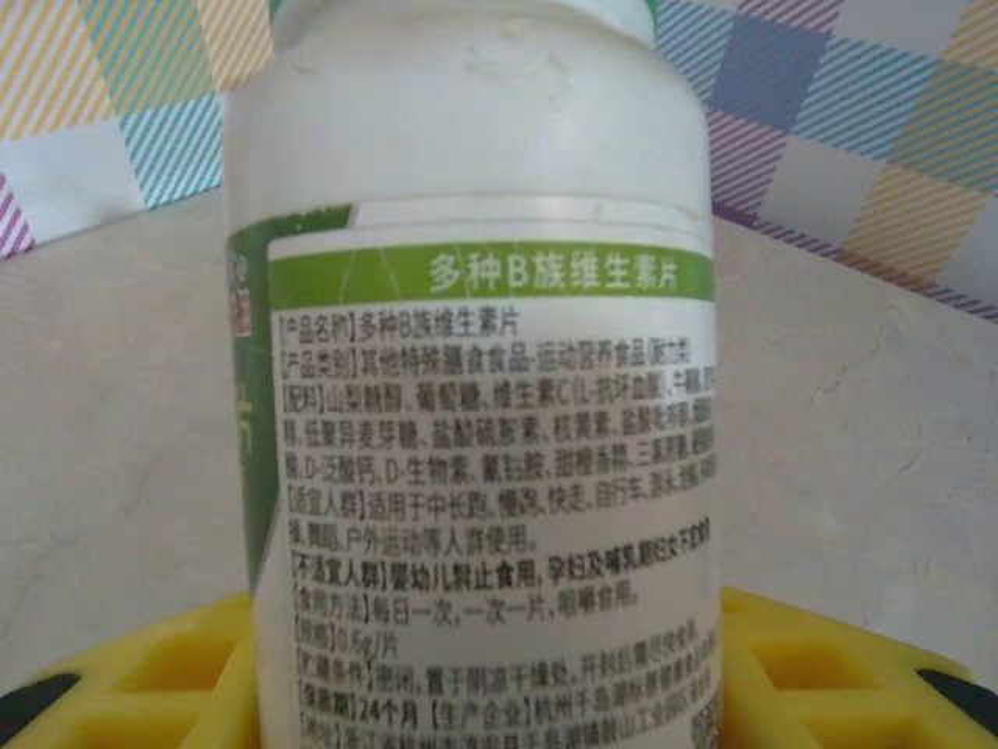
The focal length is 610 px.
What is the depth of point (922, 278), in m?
0.58
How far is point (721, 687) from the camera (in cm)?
6.3
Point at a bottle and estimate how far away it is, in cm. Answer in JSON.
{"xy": [470, 186], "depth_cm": 4.7}
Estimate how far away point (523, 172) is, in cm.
4.7
